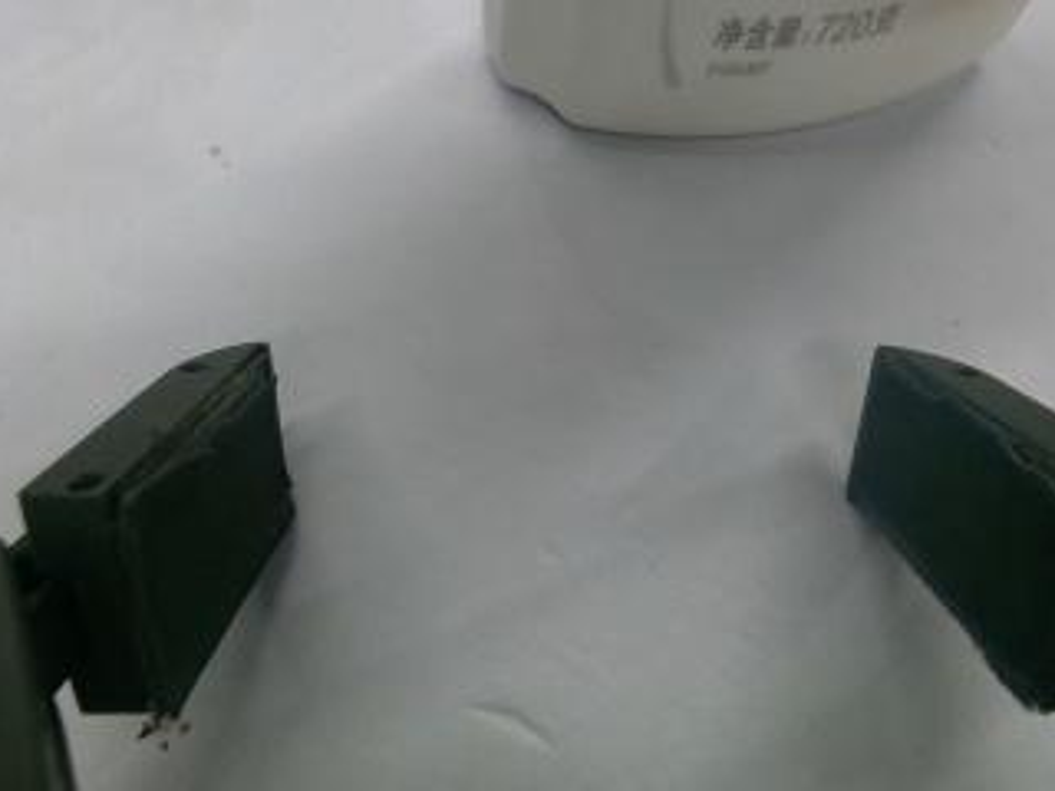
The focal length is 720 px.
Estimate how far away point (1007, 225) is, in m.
0.121
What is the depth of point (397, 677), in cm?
8.9
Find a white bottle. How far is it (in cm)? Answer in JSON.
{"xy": [647, 67], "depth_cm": 11.2}
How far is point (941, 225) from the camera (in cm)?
12.1
